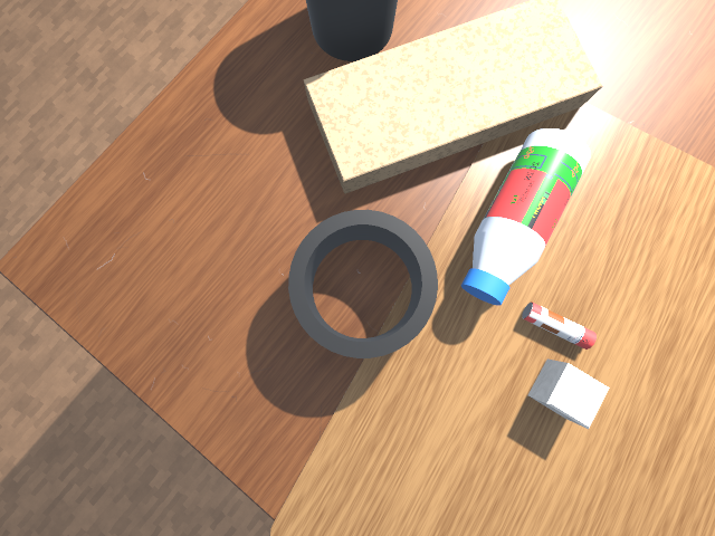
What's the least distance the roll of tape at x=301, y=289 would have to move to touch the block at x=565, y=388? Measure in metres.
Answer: 0.097
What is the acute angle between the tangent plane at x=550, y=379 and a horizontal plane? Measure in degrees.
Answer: 90
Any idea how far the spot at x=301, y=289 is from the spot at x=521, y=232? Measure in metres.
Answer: 0.149
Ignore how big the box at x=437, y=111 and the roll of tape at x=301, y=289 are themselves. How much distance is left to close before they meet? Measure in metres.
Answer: 0.028
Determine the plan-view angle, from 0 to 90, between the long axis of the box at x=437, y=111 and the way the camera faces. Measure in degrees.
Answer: 70
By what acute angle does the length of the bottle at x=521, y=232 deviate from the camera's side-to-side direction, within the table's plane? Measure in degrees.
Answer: 60
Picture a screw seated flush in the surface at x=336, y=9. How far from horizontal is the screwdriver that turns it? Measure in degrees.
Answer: 2
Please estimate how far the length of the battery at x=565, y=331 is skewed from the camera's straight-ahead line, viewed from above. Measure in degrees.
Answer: 63
